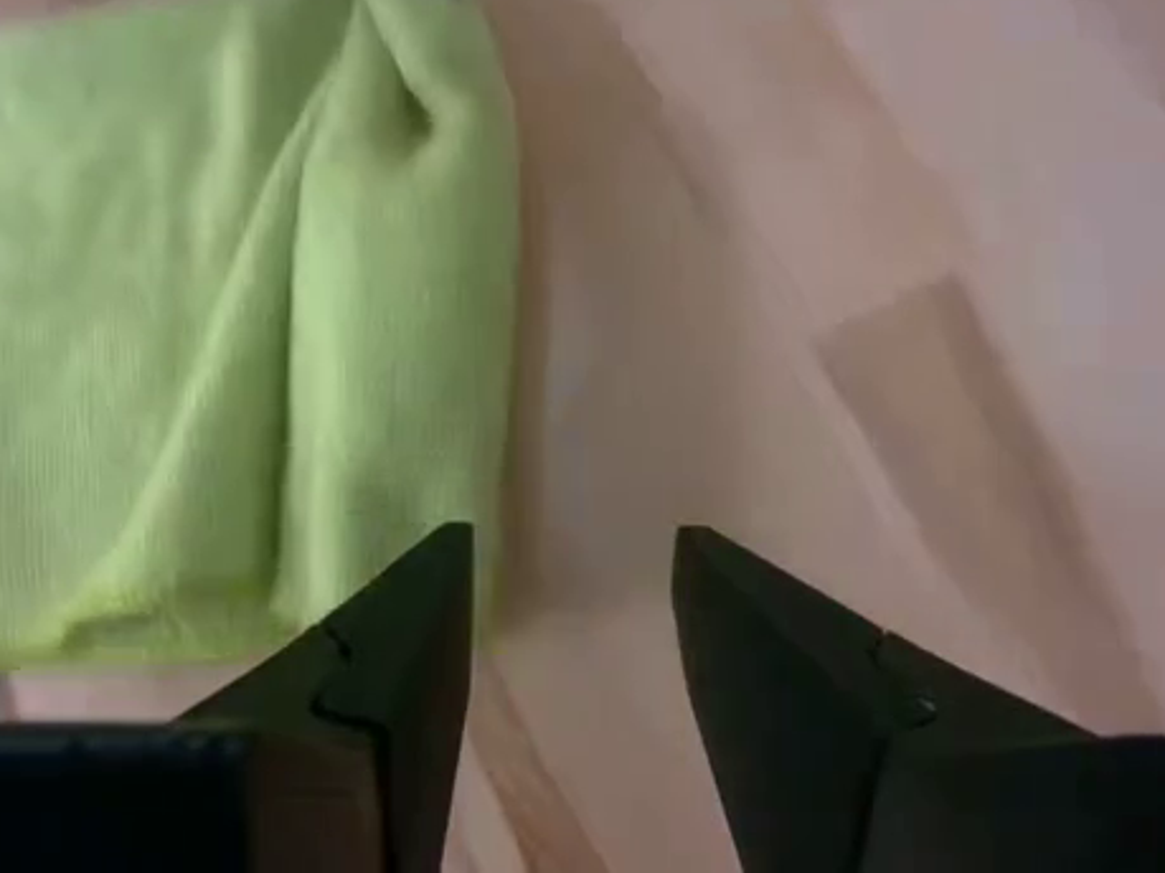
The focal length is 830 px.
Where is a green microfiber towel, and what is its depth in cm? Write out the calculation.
Pixel: (120, 293)
Endpoints: (105, 10), (135, 661)
Size in pixels = sqrt((135 - 105)^2 + (661 - 10)^2) = 652 px
True size: about 15.6 cm
Distance from the camera = focal length * true size / size in pixels = 830 * 15.6 / 652 = 19.9 cm
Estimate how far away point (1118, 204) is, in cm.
16.5
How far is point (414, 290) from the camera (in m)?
0.159
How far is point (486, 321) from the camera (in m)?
0.161
